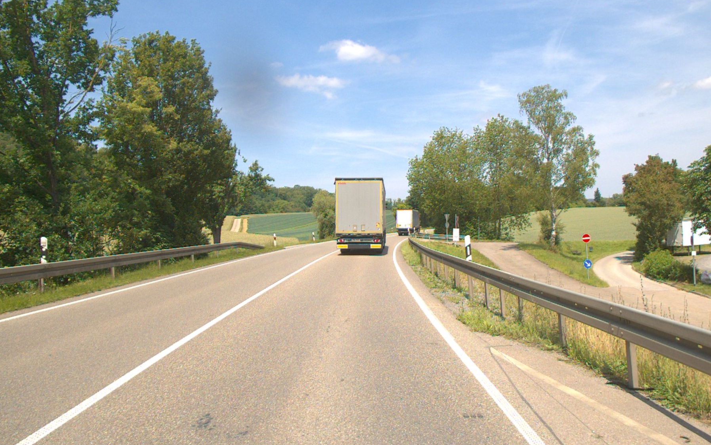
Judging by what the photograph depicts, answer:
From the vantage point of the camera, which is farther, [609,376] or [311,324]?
[311,324]

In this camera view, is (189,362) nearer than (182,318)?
Yes

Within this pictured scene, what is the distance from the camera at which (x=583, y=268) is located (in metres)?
51.9

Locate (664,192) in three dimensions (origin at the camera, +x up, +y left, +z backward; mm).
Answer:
(2641, -28336, -58157)

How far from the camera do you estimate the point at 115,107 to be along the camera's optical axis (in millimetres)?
31410

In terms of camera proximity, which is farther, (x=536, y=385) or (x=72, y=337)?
(x=72, y=337)

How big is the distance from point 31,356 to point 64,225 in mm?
14603

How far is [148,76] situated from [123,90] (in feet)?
6.49

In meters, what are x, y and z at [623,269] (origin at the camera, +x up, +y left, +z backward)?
(-3.81, -22.79, -53.98)

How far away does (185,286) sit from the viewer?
17.3 m

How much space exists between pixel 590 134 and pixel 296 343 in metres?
57.0

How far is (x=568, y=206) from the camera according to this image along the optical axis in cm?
6164

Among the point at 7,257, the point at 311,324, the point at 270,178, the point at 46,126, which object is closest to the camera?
the point at 311,324

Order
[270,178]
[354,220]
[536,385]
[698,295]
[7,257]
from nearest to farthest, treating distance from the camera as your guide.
[536,385]
[7,257]
[354,220]
[698,295]
[270,178]

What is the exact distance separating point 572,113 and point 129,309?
57.4m

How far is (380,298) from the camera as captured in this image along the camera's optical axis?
1407 cm

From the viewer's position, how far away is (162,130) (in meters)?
31.4

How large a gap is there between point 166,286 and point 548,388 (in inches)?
514

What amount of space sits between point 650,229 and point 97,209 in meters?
50.3

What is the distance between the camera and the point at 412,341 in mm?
8644

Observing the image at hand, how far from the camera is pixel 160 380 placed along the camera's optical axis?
6495mm

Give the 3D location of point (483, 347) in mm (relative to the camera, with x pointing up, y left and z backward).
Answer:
(-1532, -1643, -8203)

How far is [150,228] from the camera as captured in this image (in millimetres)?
29634
